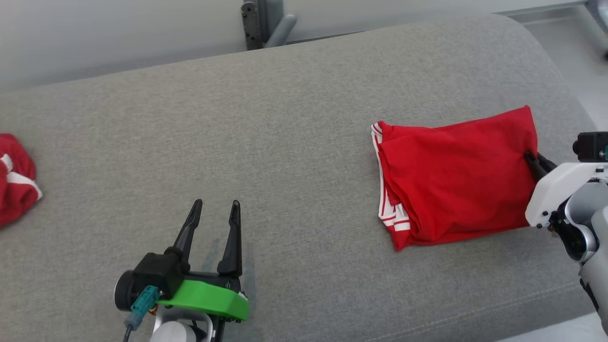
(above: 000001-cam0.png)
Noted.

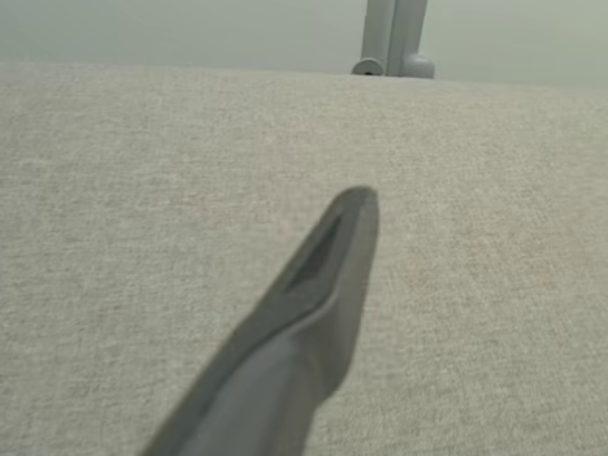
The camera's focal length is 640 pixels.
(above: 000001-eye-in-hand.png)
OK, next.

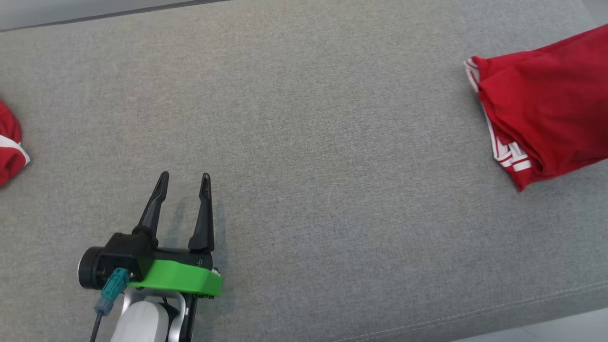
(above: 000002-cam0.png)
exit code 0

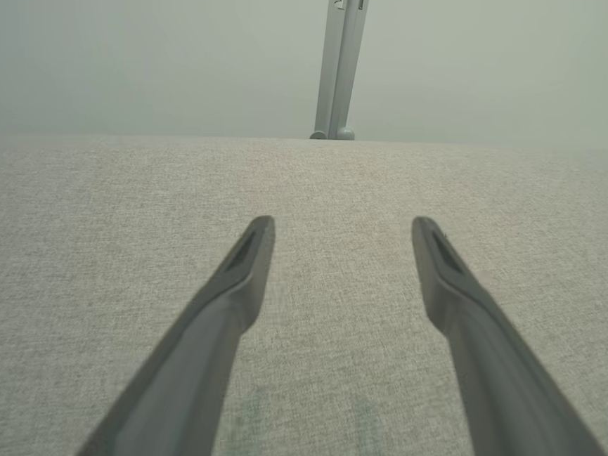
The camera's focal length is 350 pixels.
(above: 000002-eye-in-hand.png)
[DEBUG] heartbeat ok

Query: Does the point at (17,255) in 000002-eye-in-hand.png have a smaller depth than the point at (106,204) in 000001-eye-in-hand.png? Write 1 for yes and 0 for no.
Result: 1
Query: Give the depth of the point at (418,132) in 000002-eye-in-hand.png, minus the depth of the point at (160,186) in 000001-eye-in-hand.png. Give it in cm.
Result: 47.1 cm
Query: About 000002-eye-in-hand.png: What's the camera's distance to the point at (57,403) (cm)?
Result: 14.4 cm
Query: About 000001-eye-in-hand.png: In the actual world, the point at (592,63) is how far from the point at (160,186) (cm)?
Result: 67.8 cm
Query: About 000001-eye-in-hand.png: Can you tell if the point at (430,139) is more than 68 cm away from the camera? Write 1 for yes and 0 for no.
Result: 0
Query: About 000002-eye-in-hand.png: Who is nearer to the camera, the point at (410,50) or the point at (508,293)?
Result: the point at (508,293)
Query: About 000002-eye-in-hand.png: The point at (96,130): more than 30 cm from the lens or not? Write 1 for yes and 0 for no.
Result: 1
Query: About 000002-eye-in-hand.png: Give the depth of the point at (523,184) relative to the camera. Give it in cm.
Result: 32.9 cm
